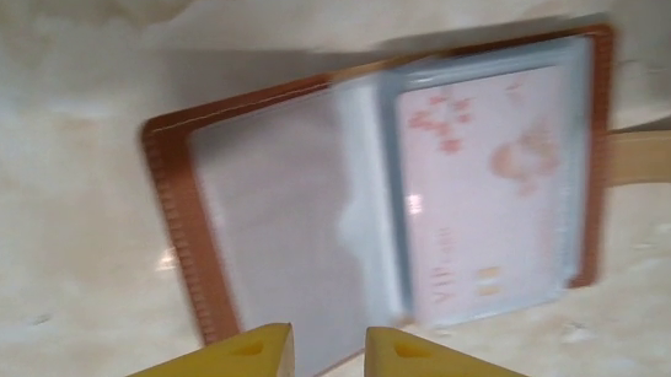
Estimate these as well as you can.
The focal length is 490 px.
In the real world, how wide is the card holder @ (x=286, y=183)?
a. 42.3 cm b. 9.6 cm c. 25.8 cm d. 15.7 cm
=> b
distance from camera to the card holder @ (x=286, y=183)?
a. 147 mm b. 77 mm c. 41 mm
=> a
